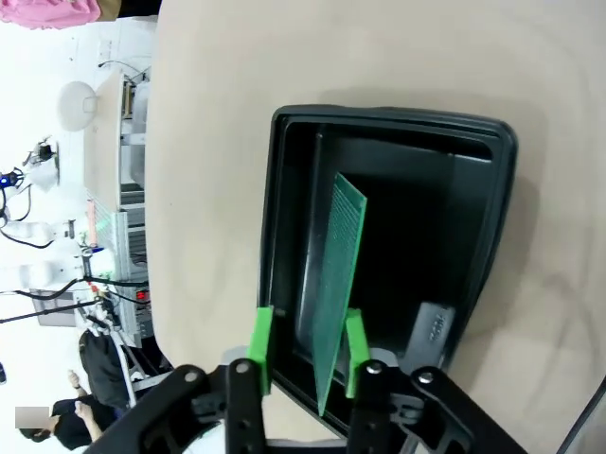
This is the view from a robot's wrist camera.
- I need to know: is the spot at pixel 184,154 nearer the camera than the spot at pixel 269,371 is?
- no
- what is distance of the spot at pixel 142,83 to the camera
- 1.513 meters
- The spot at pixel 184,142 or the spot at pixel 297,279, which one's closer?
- the spot at pixel 297,279
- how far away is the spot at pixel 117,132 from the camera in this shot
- 1.150 meters
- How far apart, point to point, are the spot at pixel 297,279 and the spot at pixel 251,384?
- 0.142 meters
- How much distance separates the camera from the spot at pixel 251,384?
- 0.096 meters
